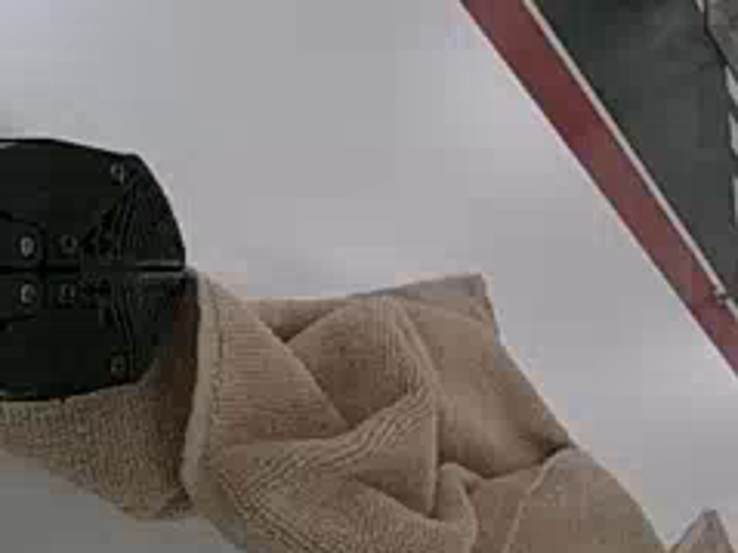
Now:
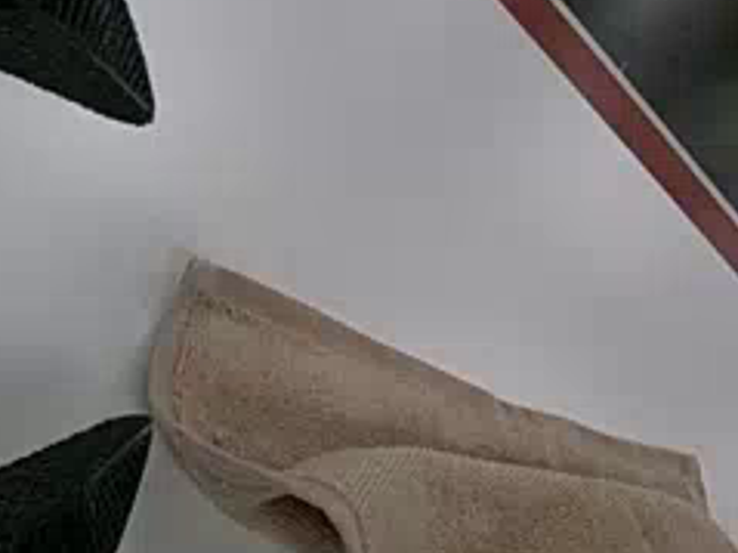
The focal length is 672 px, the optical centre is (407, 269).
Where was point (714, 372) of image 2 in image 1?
[577, 294]
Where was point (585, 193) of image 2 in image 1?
[464, 115]
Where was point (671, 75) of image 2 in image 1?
out of view
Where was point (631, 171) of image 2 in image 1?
[513, 95]
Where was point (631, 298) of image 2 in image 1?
[502, 221]
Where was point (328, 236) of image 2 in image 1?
[184, 150]
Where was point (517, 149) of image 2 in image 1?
[396, 67]
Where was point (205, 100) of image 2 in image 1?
out of view
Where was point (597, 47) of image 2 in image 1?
out of view
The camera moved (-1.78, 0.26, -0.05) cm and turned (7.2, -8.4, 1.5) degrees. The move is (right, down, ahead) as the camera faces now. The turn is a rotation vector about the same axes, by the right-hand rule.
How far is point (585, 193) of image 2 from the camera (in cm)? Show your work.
Same point in image 1: (464, 115)
Lens distortion: small
With the camera's turn undone = (464, 115) rotated by (-7.2, 8.4, -1.5) degrees = (560, 197)
Parallax in x = 560 - 585 = -25 px
Pixels from centre = 560 - 407 = 153 px
Depth = (focal length × move right - pixels from centre × move ahead) / parallax = (672 × (-1.78) - 153 × (-0.05)) / (-25) = (-1196.16 - (-7.65)) / (-25) = -1188.51 / (-25) = 47.5 cm
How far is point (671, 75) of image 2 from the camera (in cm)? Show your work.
Same point in image 1: out of view, so can't triangulate
Depth ≈ 346.2 cm
